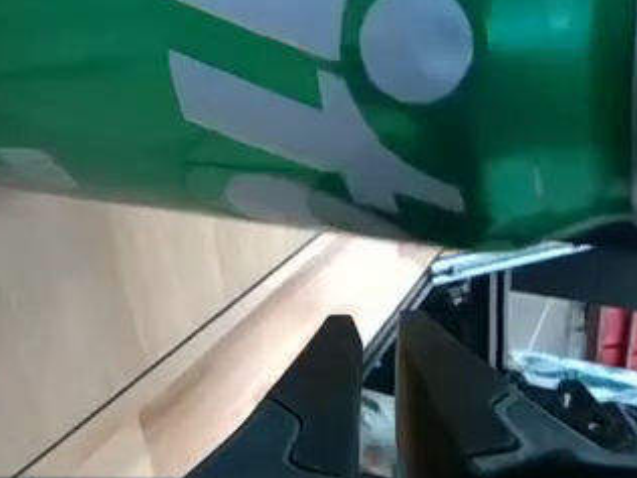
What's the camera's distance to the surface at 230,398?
Roughly 31 centimetres.

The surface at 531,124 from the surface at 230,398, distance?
Roughly 27 centimetres.

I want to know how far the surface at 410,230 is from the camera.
Roughly 9 centimetres.

